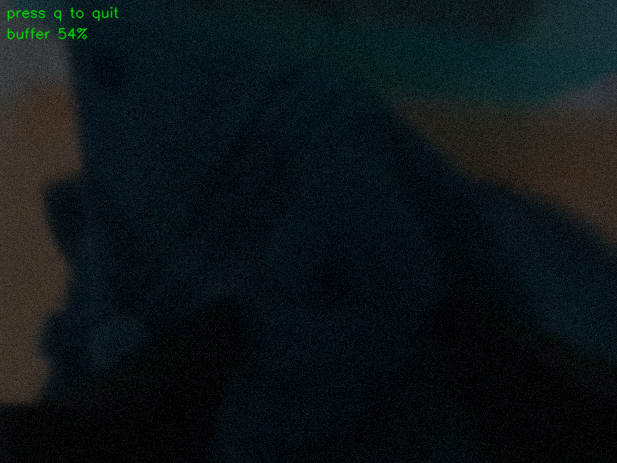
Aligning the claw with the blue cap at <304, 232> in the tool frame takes one centimetre left and two centimetres up.
